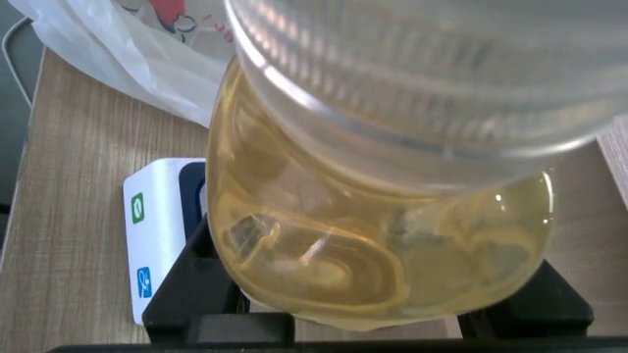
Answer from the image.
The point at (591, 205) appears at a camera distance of 26.0 cm.
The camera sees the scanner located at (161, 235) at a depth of 18.3 cm.
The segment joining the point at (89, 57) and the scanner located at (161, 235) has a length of 13.4 cm.
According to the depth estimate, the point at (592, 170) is 25.9 cm from the camera.
